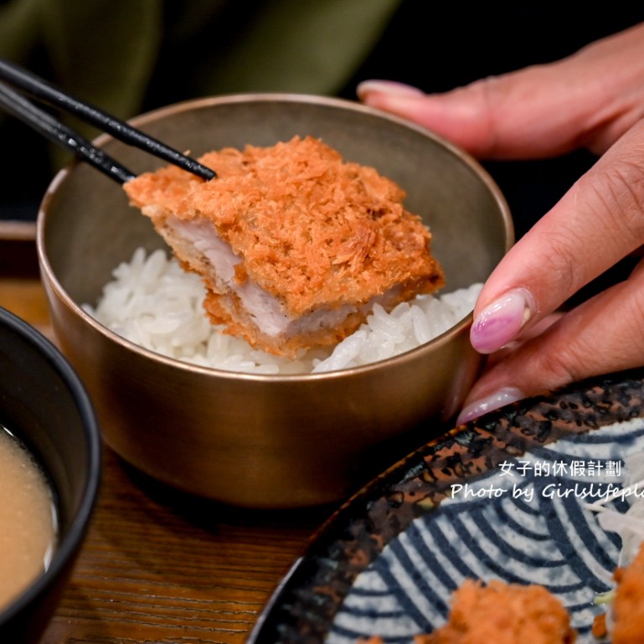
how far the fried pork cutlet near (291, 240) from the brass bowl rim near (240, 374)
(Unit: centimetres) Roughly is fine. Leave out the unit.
4

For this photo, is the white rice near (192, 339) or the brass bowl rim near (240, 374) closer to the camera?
brass bowl rim

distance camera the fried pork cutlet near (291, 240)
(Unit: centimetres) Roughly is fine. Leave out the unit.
35

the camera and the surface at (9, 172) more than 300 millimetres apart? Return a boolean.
true

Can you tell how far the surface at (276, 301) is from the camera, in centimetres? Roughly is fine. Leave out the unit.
35

